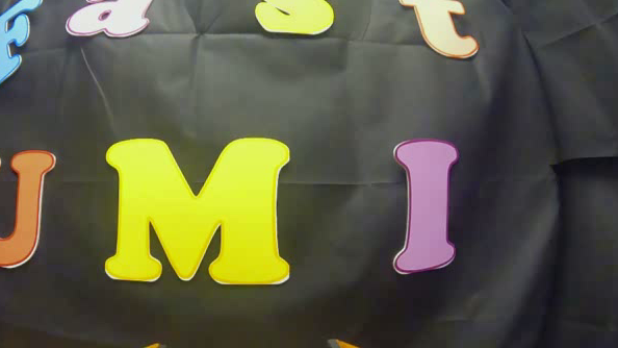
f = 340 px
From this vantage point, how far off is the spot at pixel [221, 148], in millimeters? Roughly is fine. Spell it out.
six hundred ten millimetres
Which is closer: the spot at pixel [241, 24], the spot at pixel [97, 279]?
the spot at pixel [97, 279]
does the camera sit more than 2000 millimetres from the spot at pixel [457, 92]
nope
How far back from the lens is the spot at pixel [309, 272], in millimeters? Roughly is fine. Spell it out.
five hundred eighty-nine millimetres
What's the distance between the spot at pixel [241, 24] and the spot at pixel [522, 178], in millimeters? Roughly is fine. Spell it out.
eight hundred twenty-seven millimetres
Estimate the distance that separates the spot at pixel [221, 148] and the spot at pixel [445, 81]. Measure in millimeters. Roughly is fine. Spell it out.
five hundred eighty-six millimetres
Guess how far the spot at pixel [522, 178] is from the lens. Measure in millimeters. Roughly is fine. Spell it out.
seven hundred fifty-one millimetres
